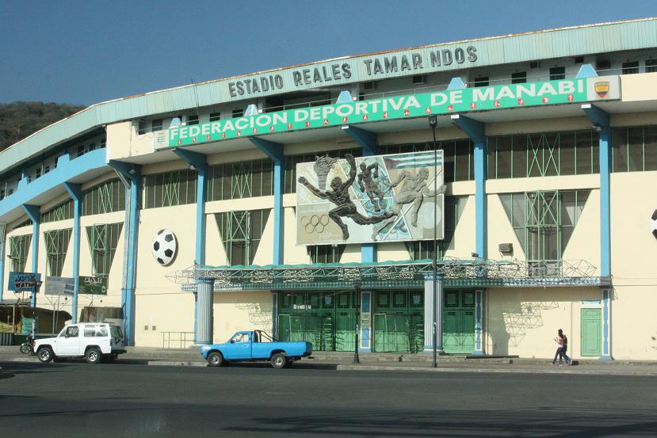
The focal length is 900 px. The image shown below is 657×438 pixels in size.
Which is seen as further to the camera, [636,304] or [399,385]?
[636,304]

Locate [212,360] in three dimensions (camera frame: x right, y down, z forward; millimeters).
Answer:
(-4525, 5543, 35457)

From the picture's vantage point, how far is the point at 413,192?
42419 mm

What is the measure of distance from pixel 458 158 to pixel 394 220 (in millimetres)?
4188

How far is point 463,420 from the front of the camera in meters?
14.5

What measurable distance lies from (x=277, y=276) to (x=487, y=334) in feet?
34.8

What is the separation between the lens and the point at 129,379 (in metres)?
25.1

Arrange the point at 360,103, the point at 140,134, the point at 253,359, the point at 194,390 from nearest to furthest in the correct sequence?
the point at 194,390 < the point at 253,359 < the point at 360,103 < the point at 140,134

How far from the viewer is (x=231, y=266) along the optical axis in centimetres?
4682

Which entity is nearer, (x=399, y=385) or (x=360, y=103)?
(x=399, y=385)

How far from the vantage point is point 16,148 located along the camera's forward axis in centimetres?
6262

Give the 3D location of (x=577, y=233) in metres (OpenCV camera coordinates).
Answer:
(10.89, 0.62, 39.81)

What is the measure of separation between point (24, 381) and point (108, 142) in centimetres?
2946

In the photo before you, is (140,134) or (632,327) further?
(140,134)

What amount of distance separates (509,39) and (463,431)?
96.0 feet

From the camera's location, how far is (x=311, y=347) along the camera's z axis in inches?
1347

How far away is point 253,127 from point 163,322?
43.8 feet

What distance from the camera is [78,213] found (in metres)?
57.8

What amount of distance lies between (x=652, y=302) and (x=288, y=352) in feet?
51.2

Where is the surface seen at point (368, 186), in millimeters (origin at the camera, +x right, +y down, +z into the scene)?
(1949, -1570, 43695)

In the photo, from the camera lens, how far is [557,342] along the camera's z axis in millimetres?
36548

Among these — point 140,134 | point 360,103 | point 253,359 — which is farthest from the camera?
point 140,134

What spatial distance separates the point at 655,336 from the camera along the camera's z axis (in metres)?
37.7
